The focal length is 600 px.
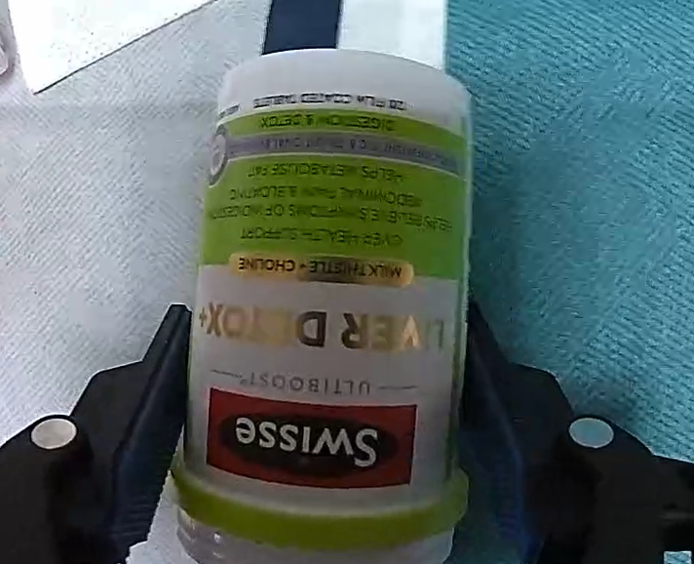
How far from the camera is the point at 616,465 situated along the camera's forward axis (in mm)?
72

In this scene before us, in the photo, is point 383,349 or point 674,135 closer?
point 383,349

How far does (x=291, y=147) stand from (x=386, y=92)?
1.6 cm

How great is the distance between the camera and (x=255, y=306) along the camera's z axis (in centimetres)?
8.4

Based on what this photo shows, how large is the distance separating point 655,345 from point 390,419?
7.0cm

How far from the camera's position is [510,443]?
0.078m

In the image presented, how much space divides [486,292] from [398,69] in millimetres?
58

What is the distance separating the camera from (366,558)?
0.084 metres

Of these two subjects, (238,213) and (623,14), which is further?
(623,14)

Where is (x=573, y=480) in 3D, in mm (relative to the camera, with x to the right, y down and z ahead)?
(30, 28, 74)

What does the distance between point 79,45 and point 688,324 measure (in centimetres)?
17.8

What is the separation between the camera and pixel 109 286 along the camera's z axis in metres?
0.152

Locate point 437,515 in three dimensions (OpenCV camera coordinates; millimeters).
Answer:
(14, 37, 89)

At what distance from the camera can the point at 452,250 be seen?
92 millimetres

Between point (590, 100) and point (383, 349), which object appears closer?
point (383, 349)

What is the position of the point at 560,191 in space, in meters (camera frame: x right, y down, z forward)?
(0.047, -0.018, 0.124)

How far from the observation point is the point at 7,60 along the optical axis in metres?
0.165

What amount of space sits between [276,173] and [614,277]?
0.079m

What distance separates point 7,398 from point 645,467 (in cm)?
16.9

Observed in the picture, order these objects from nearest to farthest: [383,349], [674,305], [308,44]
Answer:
[383,349], [674,305], [308,44]

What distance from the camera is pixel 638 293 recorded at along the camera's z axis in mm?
120

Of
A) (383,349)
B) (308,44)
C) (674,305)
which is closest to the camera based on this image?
(383,349)

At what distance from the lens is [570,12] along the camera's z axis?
0.405ft
